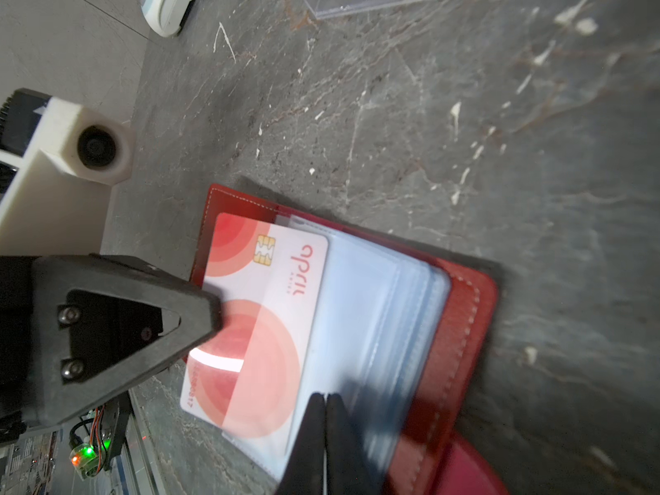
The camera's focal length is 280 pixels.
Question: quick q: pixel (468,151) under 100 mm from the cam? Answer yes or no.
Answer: yes

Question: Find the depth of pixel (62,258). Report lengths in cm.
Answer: 11.9 cm

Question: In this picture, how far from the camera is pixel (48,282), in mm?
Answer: 116 mm

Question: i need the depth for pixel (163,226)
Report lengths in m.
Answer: 0.278 m

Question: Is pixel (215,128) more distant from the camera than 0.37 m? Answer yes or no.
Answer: no

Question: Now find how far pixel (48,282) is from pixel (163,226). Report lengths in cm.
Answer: 17.3 cm

